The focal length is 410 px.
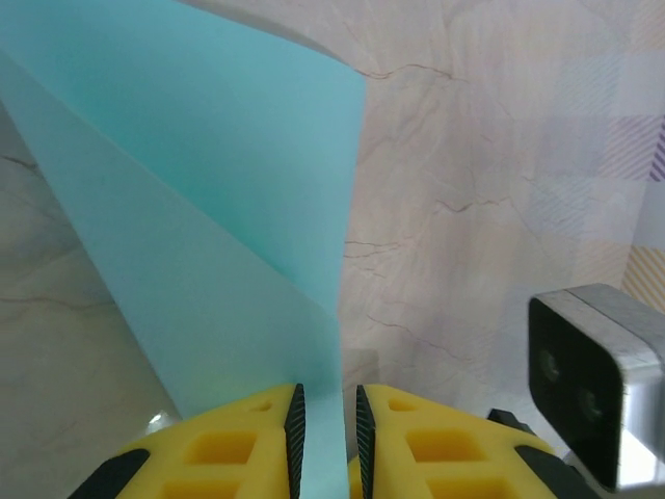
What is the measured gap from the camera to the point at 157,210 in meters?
0.073

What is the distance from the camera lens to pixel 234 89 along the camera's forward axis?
0.082m

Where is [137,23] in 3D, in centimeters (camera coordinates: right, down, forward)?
(-3.2, -3.8, 6.8)

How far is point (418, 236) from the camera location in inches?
5.94

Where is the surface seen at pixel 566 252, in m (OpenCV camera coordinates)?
(0.176, 0.001, 0.297)

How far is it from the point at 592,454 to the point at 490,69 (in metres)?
0.140

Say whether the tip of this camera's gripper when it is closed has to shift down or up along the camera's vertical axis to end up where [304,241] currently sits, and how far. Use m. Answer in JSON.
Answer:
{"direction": "up", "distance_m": 0.037}

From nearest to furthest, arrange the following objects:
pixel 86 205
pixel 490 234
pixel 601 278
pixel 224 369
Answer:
pixel 86 205, pixel 224 369, pixel 490 234, pixel 601 278

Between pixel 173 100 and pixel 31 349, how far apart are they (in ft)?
0.166

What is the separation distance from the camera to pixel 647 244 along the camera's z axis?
54.0 cm

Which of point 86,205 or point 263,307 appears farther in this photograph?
point 263,307

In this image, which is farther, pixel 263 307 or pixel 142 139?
pixel 263 307

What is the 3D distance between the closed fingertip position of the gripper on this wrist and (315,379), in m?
0.014

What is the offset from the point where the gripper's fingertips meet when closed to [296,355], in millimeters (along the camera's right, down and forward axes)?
(-8, -10, 8)

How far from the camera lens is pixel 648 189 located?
543 mm

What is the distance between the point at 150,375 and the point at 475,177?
145 mm

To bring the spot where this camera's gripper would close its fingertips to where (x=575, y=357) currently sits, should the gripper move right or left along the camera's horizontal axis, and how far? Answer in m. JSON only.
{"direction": "right", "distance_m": 0.065}

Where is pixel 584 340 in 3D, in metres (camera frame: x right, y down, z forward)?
(0.065, 0.023, 0.102)

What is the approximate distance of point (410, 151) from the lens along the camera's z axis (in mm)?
138

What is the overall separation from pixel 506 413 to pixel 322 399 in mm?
90

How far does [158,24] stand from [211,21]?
0.011 m

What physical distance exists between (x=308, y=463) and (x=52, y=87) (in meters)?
0.100

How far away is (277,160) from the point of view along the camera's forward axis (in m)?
0.093

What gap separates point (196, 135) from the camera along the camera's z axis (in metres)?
0.078

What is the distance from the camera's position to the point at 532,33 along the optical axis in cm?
18.5

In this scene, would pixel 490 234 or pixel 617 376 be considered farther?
pixel 490 234

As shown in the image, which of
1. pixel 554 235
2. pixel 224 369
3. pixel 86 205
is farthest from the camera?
pixel 554 235
